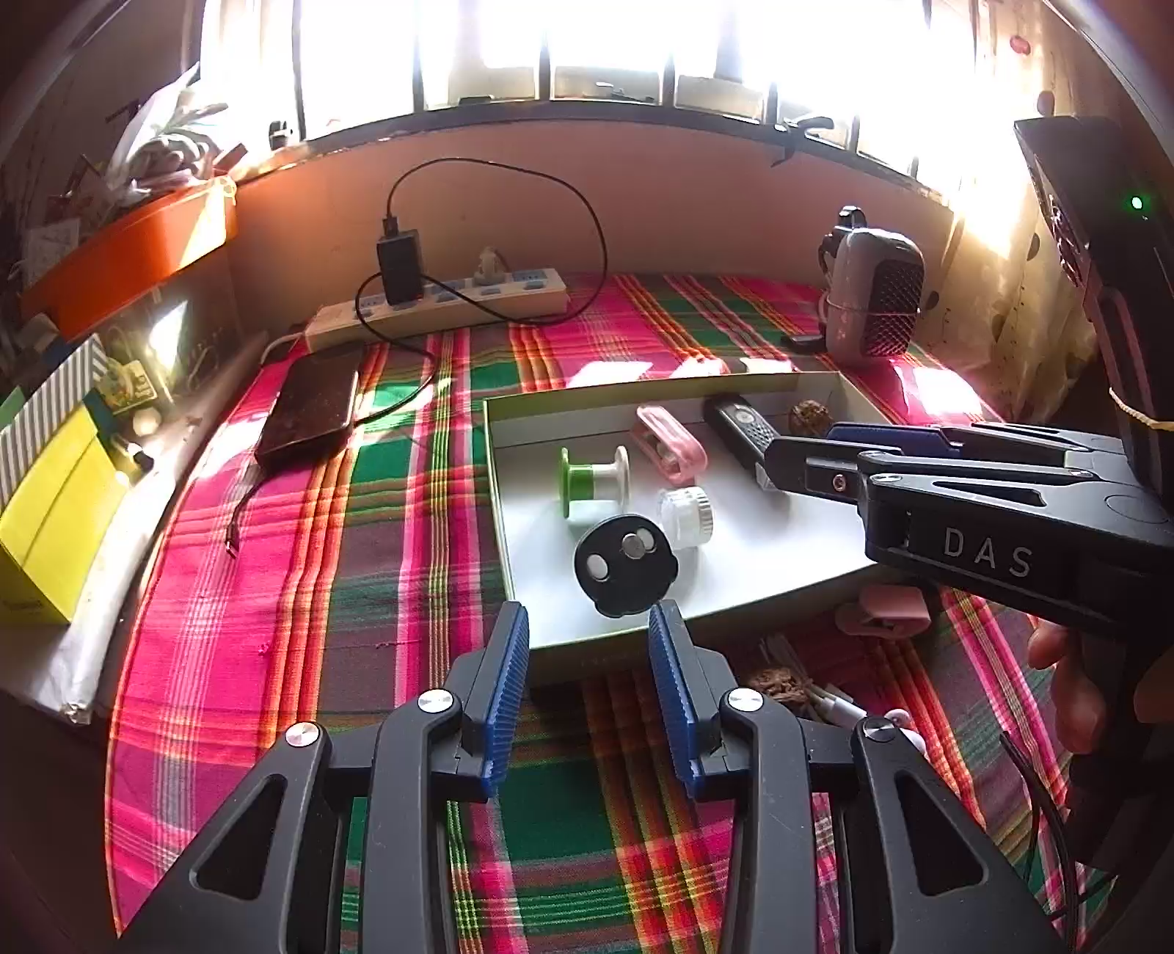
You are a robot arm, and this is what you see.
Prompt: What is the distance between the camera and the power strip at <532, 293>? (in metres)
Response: 0.386

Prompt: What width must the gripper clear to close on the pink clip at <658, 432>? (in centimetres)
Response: 2.5

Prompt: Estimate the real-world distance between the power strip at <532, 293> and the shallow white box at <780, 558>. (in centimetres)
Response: 31.8

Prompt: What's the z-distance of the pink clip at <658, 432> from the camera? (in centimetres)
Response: 23.4

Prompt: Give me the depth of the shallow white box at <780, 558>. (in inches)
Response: 8.2

